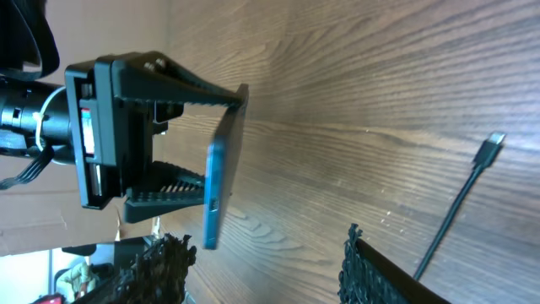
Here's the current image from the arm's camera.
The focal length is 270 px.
Distance from the fingertips to the phone located at (223, 169): 62 mm.
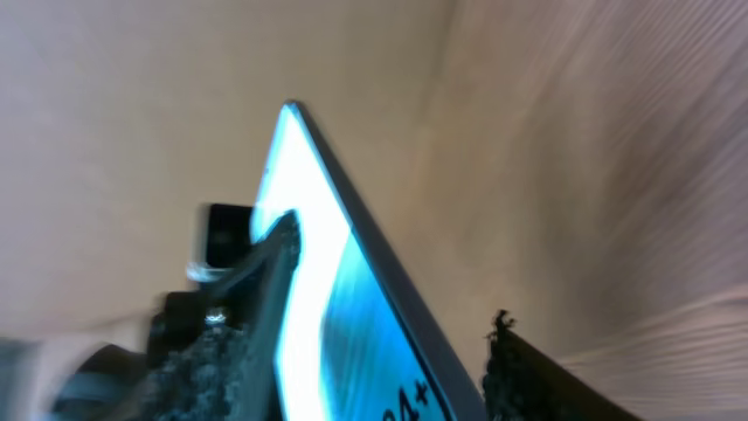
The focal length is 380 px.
Distance from the fingertips to the slim rectangular blue-teal-screened phone located at (338, 316): 18 mm.
